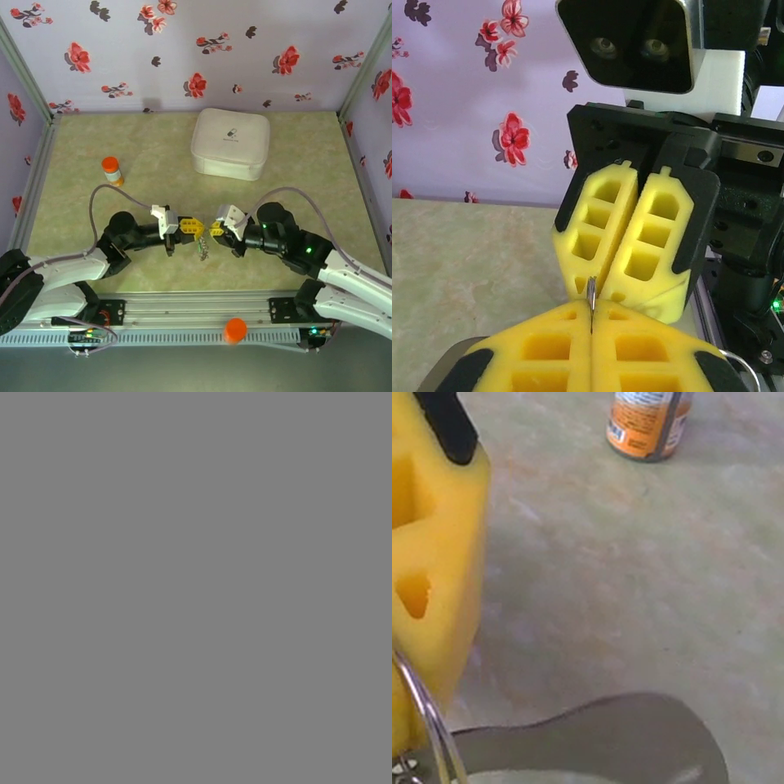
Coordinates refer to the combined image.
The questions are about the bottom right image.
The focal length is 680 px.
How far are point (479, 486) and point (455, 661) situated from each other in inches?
0.95

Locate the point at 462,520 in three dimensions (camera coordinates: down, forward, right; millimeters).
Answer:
(-9, 90, -17)

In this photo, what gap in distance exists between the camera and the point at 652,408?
473mm

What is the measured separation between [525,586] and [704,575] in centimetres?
11.2

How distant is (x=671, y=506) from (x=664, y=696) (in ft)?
0.517

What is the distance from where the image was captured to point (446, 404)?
9.7 centimetres

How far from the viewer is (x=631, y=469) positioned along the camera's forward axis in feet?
1.637

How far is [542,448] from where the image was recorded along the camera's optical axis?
1.635ft

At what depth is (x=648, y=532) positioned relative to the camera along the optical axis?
456 millimetres

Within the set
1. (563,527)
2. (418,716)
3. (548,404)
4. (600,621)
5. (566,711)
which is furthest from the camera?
(548,404)

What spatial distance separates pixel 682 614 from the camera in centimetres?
41.2

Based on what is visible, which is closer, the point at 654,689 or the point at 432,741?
the point at 432,741

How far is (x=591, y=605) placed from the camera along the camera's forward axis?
40.3 centimetres

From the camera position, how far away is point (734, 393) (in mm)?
595

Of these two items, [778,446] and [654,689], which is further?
[778,446]

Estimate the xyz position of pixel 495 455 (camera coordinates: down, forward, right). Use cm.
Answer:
(-9.4, 48.4, -6.6)

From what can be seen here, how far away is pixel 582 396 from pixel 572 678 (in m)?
0.275

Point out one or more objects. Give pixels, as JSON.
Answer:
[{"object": "keyring", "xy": [427, 716]}]
